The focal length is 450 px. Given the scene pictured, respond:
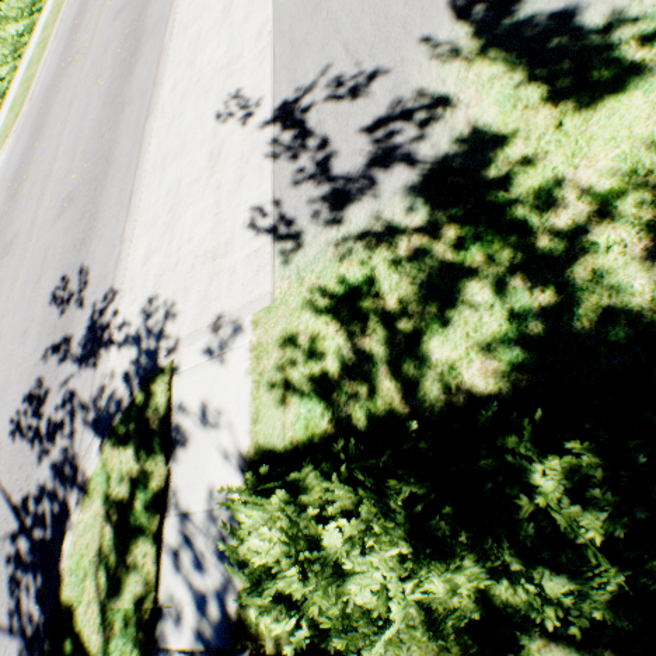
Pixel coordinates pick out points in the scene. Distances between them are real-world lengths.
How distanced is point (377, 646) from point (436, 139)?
14.6ft

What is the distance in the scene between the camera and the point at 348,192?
5210 millimetres

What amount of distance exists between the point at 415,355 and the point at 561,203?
180cm

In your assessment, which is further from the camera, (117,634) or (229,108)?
(229,108)

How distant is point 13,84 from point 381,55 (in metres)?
22.0

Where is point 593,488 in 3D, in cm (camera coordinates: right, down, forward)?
(148, 88, 250)

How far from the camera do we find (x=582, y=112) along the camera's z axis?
3.75 metres

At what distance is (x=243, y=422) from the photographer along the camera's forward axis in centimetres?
493

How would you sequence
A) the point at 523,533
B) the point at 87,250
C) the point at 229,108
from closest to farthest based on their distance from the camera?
the point at 523,533
the point at 229,108
the point at 87,250

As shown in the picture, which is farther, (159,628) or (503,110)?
(159,628)

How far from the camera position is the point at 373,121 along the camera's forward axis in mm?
5337

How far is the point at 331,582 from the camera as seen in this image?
10.2ft

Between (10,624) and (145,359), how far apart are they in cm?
384

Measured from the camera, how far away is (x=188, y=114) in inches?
327

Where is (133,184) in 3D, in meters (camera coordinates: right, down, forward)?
(-3.82, -2.88, 8.85)

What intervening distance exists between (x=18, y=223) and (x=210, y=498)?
37.7 ft

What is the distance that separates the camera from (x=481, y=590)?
279cm

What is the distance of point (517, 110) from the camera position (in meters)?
4.16

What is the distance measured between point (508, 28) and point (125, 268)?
6723 mm

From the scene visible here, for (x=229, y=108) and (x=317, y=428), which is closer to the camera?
(x=317, y=428)

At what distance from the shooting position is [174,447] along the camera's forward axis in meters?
5.47

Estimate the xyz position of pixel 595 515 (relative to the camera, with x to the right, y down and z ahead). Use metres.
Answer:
(1.42, 0.98, 2.40)

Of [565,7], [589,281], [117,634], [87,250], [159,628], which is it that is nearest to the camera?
[589,281]
